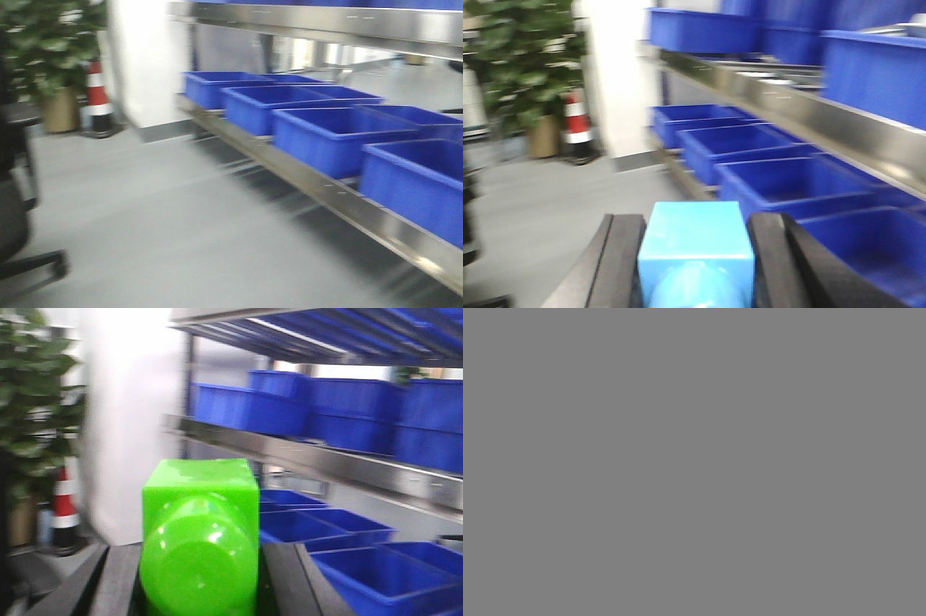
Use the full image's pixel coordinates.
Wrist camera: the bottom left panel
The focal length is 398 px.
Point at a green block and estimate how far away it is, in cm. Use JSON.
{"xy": [199, 540], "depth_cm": 8.5}
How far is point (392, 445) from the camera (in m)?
1.835
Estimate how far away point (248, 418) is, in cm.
170.1
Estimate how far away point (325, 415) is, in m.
1.944
